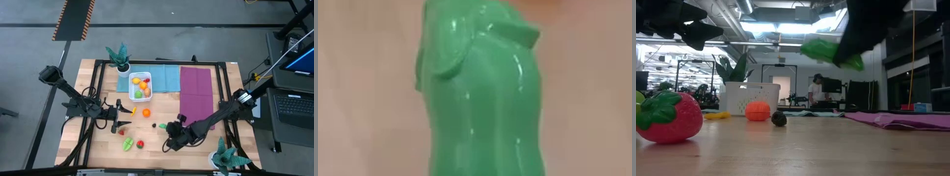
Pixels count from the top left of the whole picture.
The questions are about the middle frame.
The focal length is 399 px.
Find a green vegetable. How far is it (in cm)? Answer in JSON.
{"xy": [480, 153], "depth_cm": 7.6}
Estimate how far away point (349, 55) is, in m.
0.22
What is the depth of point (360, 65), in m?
0.22
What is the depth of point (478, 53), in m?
0.07
